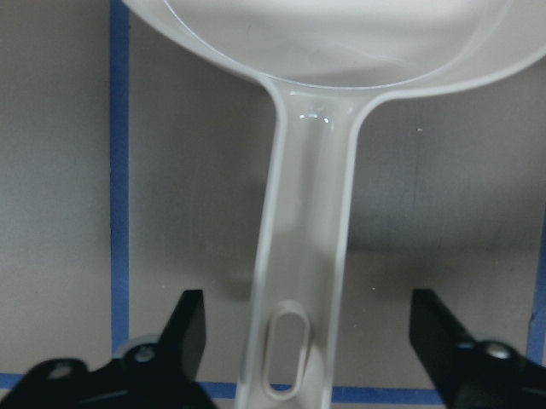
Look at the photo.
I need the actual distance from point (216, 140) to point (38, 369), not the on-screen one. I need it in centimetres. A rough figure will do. My estimate is 14 cm.
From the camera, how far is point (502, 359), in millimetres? Point (502, 359) sits about 97 mm away.
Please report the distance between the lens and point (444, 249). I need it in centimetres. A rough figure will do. Looks like 22 cm.
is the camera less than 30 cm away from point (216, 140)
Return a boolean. true
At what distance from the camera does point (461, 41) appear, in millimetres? Approximately 204 mm.
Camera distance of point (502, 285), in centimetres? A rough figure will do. It's about 22 cm away.
